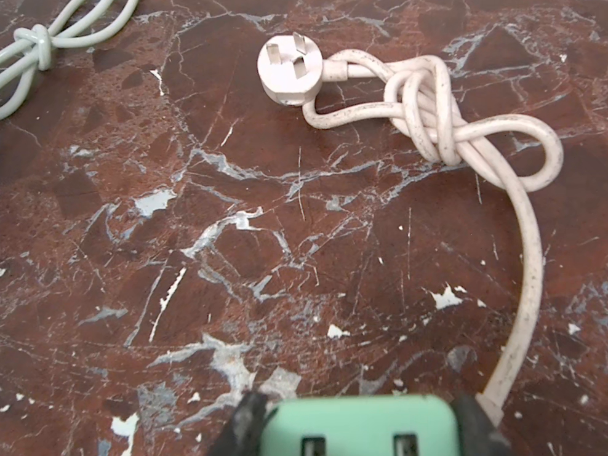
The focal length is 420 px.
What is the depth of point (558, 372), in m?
0.16
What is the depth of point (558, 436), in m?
0.15
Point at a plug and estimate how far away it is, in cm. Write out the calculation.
Location: (289, 55)
Edge pixels: (258, 69), (322, 69)
Size in the image = 322 - 258 = 64 px
Actual size: about 3.6 cm
Depth = focal length * actual size / size in the image = 420 * 3.6 / 64 = 23.6 cm
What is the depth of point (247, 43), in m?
0.29
